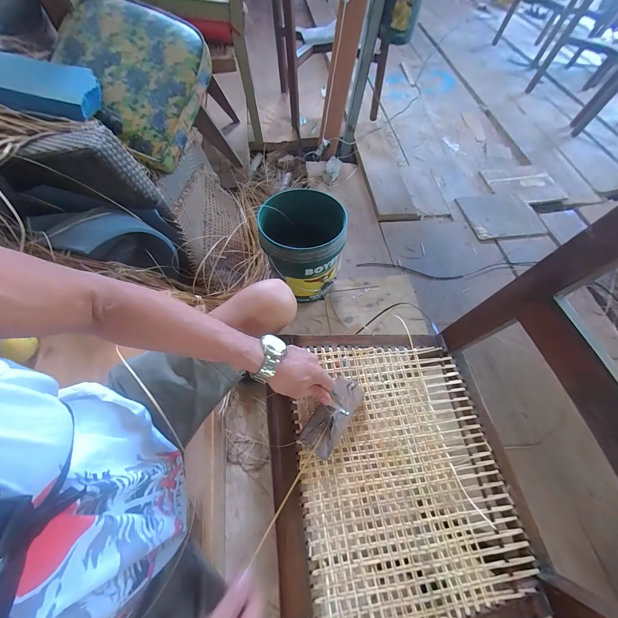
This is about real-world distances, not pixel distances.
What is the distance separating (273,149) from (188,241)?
1.086 metres

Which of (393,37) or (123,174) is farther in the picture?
(393,37)

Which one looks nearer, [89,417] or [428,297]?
[89,417]

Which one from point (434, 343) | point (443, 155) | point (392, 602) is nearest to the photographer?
point (392, 602)

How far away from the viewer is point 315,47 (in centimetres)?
140.8

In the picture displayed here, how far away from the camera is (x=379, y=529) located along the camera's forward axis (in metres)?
0.396

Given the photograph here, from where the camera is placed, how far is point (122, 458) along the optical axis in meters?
0.306

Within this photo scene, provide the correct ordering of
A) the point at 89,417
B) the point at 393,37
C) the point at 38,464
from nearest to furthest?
1. the point at 38,464
2. the point at 89,417
3. the point at 393,37

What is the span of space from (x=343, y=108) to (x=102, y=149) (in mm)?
1232

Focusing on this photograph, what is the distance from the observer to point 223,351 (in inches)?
14.27

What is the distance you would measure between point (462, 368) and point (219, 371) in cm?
46.9

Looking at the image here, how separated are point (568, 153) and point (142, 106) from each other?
256.9 cm

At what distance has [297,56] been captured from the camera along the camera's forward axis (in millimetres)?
1338

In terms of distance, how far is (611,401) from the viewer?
32.1cm

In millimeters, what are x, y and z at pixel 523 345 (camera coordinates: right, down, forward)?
(825, 141, 997)

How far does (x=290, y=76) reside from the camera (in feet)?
5.161

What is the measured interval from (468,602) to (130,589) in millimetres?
442

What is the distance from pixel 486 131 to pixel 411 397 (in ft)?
6.981

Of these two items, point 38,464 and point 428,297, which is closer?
point 38,464

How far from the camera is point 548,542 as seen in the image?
0.728 meters

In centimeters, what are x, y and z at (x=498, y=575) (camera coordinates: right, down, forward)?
(27.9, 39.3, 38.3)

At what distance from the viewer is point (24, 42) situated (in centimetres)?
85.9

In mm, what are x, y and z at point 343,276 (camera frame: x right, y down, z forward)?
(145, -140, 1109)
